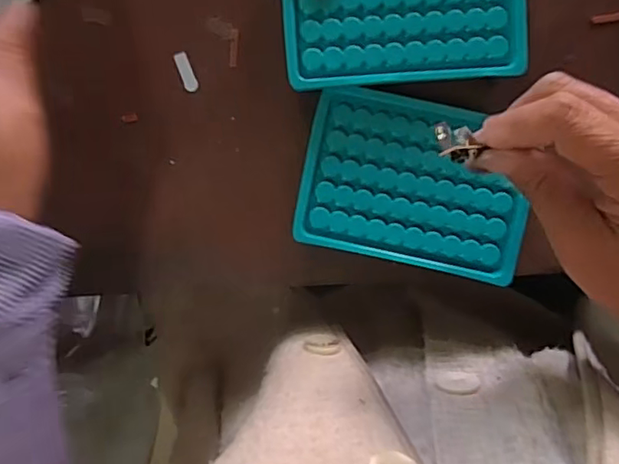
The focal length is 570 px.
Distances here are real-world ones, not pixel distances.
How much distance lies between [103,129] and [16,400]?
161 mm

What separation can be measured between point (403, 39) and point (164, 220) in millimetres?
178

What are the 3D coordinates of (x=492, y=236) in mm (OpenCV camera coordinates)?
(110, 3, 342)

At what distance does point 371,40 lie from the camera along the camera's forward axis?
325 mm

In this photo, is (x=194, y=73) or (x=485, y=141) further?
(x=194, y=73)

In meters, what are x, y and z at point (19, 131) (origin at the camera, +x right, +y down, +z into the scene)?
(-0.133, -0.046, 0.262)

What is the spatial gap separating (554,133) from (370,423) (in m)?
0.16

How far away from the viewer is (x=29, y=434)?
288 mm

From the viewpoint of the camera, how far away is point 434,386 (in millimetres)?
340

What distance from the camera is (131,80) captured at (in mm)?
348

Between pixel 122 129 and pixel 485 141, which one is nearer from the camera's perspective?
pixel 485 141

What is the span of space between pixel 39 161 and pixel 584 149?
0.24 m

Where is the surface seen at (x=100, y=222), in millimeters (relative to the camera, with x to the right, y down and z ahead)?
(-127, -6, 347)

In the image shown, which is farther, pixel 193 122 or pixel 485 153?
pixel 193 122

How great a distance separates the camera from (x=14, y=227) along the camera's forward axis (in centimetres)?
25.6

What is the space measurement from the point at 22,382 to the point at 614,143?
0.932ft

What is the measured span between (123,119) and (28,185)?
94mm

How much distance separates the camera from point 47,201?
337 mm

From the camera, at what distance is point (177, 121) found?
0.35 meters

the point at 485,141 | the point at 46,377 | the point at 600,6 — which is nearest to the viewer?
the point at 485,141

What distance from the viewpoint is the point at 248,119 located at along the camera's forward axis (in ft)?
1.14

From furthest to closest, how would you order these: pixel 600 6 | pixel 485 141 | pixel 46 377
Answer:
pixel 600 6
pixel 46 377
pixel 485 141

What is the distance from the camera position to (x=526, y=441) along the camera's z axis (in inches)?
10.77
